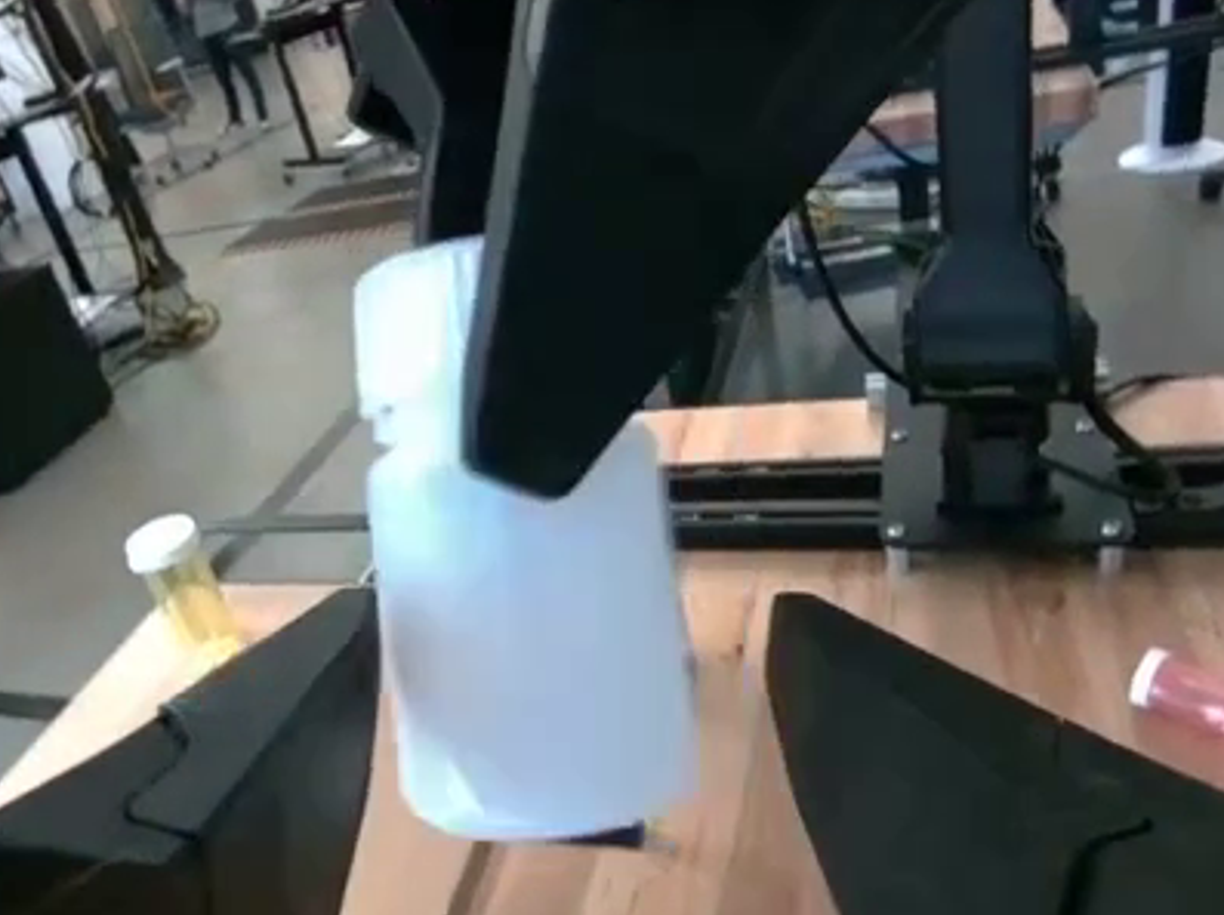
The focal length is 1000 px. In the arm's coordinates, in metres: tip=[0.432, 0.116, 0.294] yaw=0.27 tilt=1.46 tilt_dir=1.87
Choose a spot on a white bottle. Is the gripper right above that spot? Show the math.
White bottle: pixel (534, 626)
Where the gripper would land: (594, 641)
Offset right in the picture ≈ -0.006 m
Offset up in the picture ≈ -0.002 m
Picture right, in the arm's axes = (cos(yaw), sin(yaw)) = (cos(0.27), sin(0.27)) = (0.964, 0.267)
Picture up, in the arm's axes = (-sin(yaw), cos(yaw)) = (-0.267, 0.964)
Move = offset right × picture right + offset up × picture up = -0.006 × (0.964, 0.267) + (-0.002) × (-0.267, 0.964) = (-0.005, -0.004) m
Target = tip + move = (0.432, 0.116) + (-0.005, -0.004) = (0.427, 0.112) m
Length of the move = √((-0.005)² + (-0.004)²) = 0.006 m
Lined up (within 0.02 m)? 0.006 < 0.02, so yes
